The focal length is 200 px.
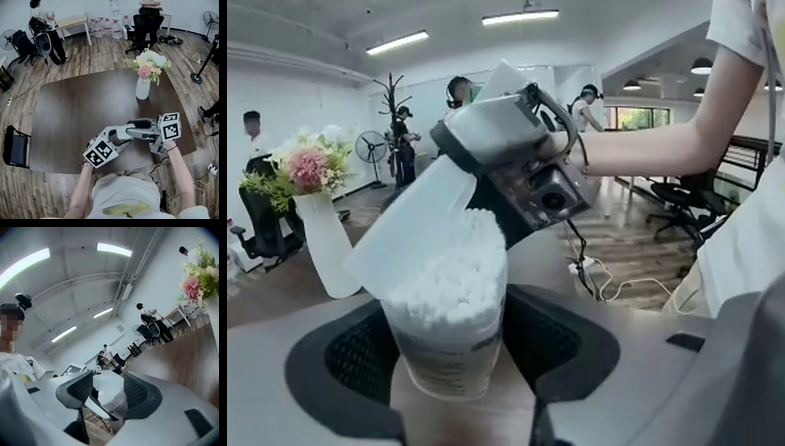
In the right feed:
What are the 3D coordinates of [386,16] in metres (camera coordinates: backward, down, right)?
(-1.987, -3.673, -1.861)

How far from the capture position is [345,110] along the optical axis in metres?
2.94

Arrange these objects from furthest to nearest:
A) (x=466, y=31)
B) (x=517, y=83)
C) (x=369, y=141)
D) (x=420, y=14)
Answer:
(x=369, y=141) → (x=466, y=31) → (x=420, y=14) → (x=517, y=83)

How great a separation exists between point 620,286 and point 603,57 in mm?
4560

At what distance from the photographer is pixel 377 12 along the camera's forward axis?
1886mm

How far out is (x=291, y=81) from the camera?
153.3 centimetres

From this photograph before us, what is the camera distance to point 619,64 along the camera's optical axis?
344.8 centimetres

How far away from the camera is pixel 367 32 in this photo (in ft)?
7.39

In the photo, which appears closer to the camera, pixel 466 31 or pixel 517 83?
pixel 517 83

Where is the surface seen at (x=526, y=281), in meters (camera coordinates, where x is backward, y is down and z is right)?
(-0.423, 0.121, 0.044)

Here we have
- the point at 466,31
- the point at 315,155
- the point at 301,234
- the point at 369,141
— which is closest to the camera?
the point at 315,155

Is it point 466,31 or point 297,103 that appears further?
point 466,31

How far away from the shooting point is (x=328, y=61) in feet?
6.77

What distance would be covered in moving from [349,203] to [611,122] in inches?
222.65

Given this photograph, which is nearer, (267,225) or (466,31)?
(267,225)

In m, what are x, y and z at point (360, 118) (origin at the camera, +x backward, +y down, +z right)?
(-3.436, -2.420, -3.306)

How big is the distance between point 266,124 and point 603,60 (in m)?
6.38

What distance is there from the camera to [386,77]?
327.0 cm

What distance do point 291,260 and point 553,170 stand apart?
735mm

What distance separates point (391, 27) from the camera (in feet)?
7.82

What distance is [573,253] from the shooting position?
70.33 inches

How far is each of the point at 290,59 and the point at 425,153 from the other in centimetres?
320.8

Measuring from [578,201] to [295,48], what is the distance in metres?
4.49
